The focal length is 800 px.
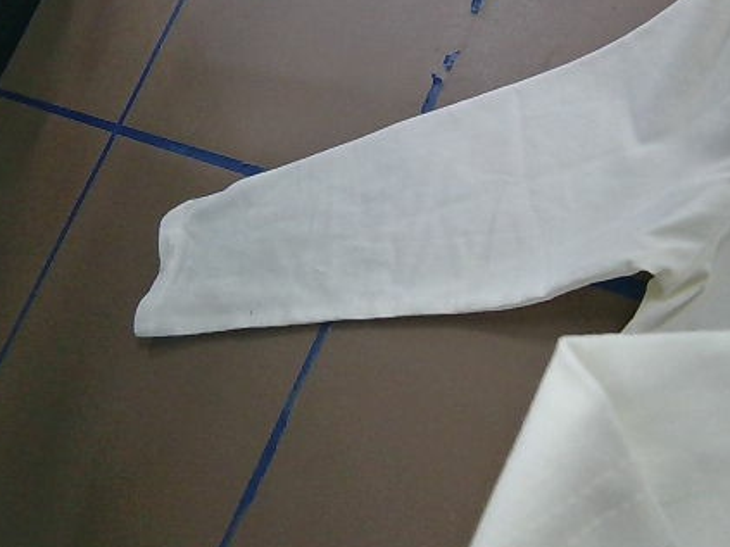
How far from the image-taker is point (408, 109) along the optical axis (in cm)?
52.4

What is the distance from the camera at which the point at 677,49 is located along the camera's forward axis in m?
0.40

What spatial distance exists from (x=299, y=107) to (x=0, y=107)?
0.62 m

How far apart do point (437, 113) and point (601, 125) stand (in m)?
0.12

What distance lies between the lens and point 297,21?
647 millimetres

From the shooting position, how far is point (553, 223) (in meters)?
0.42

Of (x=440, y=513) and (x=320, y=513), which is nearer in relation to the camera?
(x=440, y=513)

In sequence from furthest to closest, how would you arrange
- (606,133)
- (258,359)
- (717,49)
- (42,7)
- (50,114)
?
1. (42,7)
2. (50,114)
3. (258,359)
4. (606,133)
5. (717,49)

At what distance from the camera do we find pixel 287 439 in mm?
495

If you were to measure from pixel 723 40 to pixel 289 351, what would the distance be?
31.2 centimetres

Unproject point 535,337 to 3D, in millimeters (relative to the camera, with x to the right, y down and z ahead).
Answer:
(86, 32, 403)

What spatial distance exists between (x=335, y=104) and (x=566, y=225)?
0.23 meters

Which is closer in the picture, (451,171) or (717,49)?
(717,49)

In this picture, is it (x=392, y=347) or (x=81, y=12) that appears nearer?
(x=392, y=347)

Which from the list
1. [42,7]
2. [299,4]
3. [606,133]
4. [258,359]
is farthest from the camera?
[42,7]

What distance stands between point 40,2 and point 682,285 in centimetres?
100.7

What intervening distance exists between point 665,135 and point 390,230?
17.4 cm

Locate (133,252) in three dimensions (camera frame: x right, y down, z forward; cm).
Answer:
(-19.9, -1.8, 69.3)

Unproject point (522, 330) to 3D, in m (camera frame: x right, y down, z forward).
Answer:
(0.081, 0.029, 0.410)

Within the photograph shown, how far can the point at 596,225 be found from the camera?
1.313ft

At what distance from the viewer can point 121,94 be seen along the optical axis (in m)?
0.82

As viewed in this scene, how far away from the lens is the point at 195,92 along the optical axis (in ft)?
2.36

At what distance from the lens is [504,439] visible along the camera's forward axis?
0.40 m
